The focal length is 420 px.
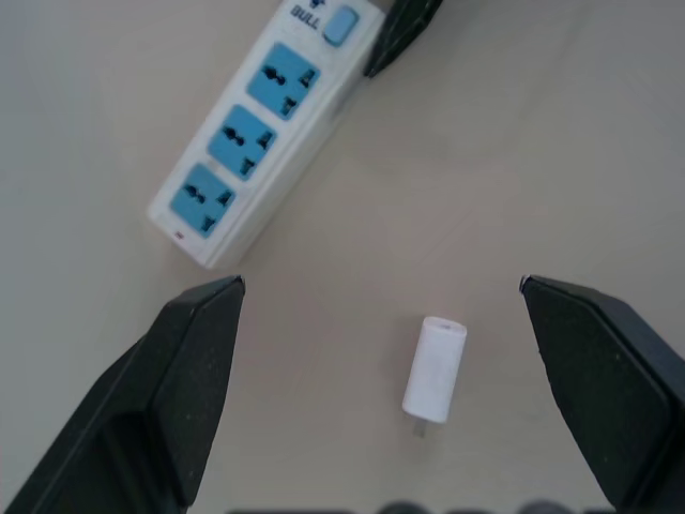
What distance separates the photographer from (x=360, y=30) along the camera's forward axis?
0.213m

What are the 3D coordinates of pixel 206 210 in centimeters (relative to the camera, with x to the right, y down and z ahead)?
(-7.5, -2.7, 23.5)

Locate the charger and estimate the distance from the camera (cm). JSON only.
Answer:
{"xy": [435, 368], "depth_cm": 20.1}

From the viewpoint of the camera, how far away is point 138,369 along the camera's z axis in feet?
0.207

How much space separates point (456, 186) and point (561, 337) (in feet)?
0.503

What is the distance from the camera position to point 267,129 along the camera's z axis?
225mm

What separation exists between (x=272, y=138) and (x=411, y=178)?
0.256ft

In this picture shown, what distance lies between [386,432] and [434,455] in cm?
2.8

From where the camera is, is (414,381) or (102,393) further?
(414,381)

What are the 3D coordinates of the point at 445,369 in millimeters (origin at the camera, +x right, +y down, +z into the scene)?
(49, 52, 199)

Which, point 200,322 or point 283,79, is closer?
point 200,322

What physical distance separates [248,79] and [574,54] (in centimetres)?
16.8

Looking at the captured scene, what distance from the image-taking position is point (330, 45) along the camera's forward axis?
8.57 inches

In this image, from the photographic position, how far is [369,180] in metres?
0.238

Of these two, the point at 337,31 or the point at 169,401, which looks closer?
the point at 169,401

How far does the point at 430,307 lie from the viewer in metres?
0.230

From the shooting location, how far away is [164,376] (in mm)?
62

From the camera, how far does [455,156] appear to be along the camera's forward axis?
8.91 inches
